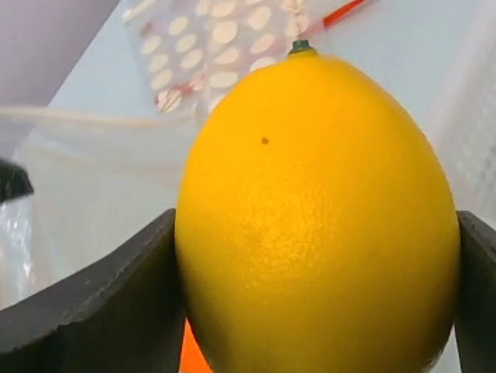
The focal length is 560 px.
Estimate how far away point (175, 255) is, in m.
0.119
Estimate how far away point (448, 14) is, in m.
0.509
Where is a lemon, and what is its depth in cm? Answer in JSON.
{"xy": [317, 228], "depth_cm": 10.0}
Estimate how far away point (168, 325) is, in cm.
11.6
